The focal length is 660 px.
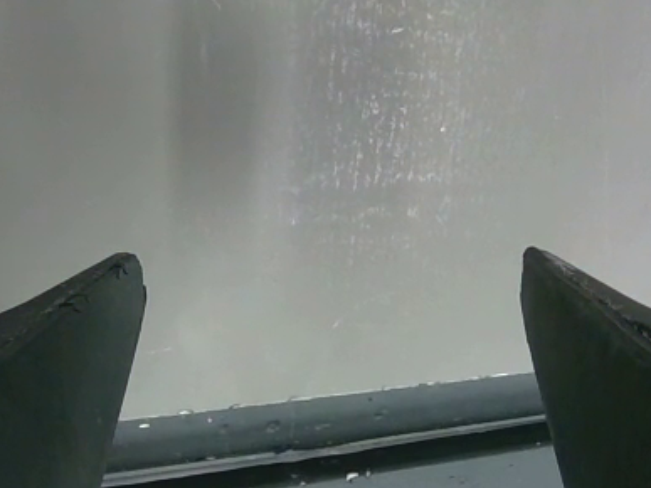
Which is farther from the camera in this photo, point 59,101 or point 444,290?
point 444,290

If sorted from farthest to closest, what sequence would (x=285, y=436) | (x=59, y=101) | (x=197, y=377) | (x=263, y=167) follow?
(x=285, y=436) > (x=197, y=377) > (x=263, y=167) > (x=59, y=101)

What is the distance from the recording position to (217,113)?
20.9 cm

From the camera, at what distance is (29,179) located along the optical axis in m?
0.201

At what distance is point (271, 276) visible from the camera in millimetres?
238

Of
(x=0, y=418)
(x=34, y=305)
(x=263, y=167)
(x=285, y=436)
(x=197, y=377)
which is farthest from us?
(x=285, y=436)

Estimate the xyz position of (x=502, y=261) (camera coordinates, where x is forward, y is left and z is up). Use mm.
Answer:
(265, -71, -7)

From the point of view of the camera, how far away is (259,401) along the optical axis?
259mm

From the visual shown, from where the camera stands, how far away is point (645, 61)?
0.811 feet

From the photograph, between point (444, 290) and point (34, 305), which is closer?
point (34, 305)

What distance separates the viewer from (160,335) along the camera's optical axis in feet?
0.770

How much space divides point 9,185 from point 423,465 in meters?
0.203

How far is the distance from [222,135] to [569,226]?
14.7cm

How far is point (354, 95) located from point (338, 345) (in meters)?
0.098

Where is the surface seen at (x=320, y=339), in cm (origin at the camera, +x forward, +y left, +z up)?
(25.5, 0.2, -3.6)

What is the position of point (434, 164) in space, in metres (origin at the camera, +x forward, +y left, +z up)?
(0.239, -0.040, 0.029)

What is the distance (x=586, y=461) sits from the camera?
4.46 inches

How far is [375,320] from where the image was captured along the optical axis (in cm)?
25.8

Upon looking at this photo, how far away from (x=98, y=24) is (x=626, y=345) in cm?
16.5

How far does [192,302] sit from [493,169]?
12.1 cm

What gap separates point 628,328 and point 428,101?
0.145 meters

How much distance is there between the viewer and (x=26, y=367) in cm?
9.5
